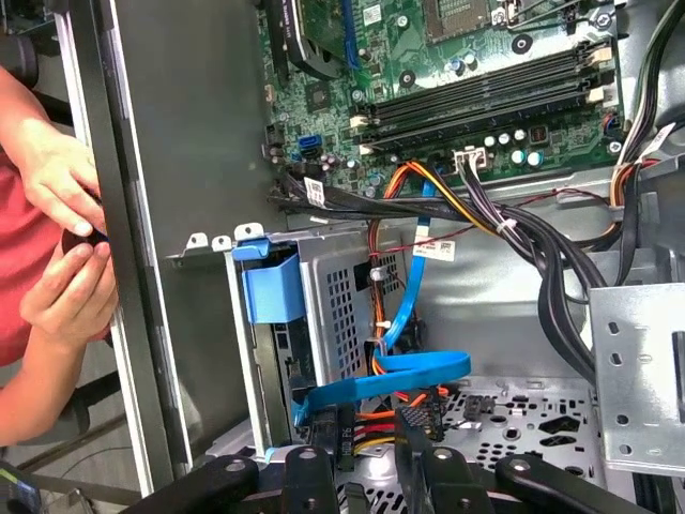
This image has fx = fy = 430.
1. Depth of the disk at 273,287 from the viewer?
Around 19.8 centimetres.
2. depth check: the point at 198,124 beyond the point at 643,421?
Yes
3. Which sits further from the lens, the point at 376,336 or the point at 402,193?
The point at 402,193 is the farther one.
